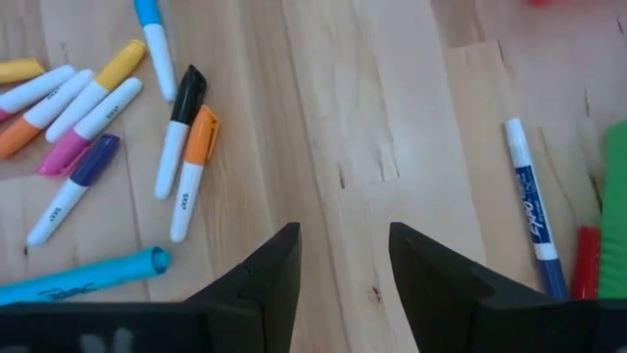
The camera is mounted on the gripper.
- I want to know how far the pale wooden slatted table at pixel (x=382, y=118) is from the camera. Tell me briefly.
- Roughly 20.9 centimetres.
- Work out how far point (x=449, y=243) is from the camera's viewpoint. Tell me briefly.
- Maybe 20.4 centimetres.
- Checking: how far is point (x=327, y=41) from my camera right now? Answer in a sentence.
- The camera is 21.2 centimetres from point (x=327, y=41).
- What is the Euclidean distance between point (x=327, y=41) and the pale wooden slatted table at pixel (x=382, y=118)? Tell me briefly.
- roughly 6.3 centimetres
- Say the depth of point (x=180, y=288). Answer in a sentence.
- The depth is 20.6 centimetres.
- Depth to point (x=522, y=233), please. Tell me briefly.
- Approximately 20.3 centimetres.
- What depth does the camera see point (x=552, y=59) at? Tell me briefly.
- About 20.9 centimetres from the camera.
- From the camera, how far is point (x=534, y=116)? Tell me briefly.
- 20.7 centimetres.
